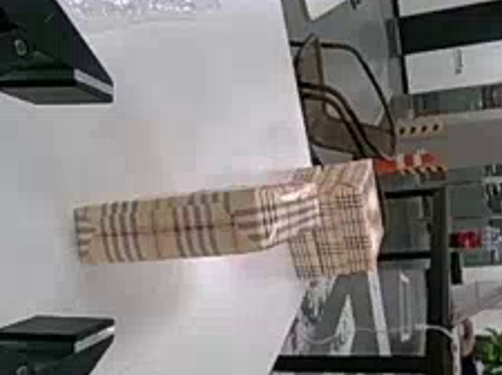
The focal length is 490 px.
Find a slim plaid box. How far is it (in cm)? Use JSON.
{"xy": [208, 224], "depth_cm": 23.2}
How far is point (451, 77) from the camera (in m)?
7.50
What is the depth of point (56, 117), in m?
0.25
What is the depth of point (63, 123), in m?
0.25
